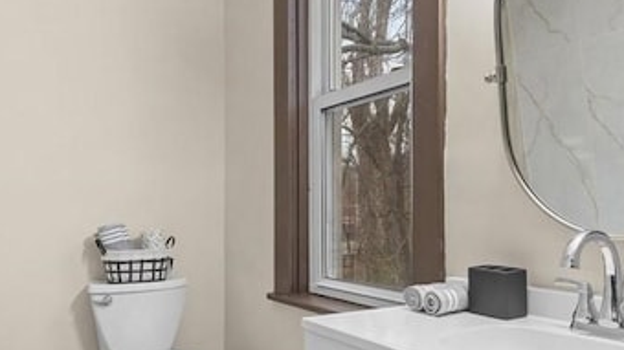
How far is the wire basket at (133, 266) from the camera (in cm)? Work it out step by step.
Endpoints: (102, 267), (173, 266)
Actual span ≈ 28.5 cm
Apparent span = √((173 − 102)² + (267 − 266)²) = 71 px
Focal length ≈ 580 px
Depth = focal length × actual span / apparent span = 580 × 28.5 / 71 = 232.8 cm
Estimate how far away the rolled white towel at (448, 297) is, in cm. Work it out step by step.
Endpoints: (422, 302), (468, 301)
Actual span ≈ 10.3 cm
Apparent span = √((468 − 422)² + (302 − 301)²) = 46 px
Depth = focal length × actual span / apparent span = 580 × 10.3 / 46 = 129.9 cm
